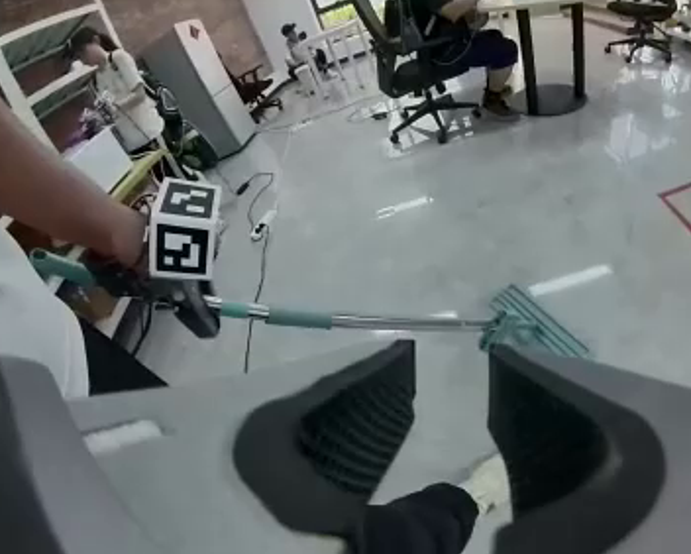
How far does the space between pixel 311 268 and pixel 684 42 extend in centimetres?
364.8

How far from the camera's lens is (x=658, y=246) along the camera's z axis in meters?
0.625

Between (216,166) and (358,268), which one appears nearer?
(358,268)

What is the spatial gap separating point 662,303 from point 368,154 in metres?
1.726

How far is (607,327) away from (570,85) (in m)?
1.699

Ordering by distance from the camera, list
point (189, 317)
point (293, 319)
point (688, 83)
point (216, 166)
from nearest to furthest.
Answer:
1. point (189, 317)
2. point (293, 319)
3. point (688, 83)
4. point (216, 166)

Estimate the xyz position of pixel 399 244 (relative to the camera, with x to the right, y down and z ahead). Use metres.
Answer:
(0.219, -0.130, 1.222)

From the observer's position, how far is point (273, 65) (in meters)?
4.511

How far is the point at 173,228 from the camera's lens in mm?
302

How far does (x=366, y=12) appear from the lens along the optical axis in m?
1.142

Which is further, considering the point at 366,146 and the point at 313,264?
the point at 366,146

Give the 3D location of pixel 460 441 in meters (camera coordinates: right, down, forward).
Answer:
(0.269, 0.445, 0.726)

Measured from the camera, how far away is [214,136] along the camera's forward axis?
112.18 inches

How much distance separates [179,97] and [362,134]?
195.4 cm

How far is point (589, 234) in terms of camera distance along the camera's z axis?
2.613 feet

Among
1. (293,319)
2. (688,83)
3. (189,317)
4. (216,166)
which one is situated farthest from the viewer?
(216,166)

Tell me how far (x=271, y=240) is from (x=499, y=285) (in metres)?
1.199

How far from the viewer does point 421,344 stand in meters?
0.934

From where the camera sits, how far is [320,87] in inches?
120.61

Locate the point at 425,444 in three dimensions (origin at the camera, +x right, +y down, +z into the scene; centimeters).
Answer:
(18.5, 46.0, 76.7)

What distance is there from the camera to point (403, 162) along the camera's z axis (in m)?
1.573

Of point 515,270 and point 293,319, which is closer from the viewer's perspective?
point 293,319

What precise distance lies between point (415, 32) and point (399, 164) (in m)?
0.724
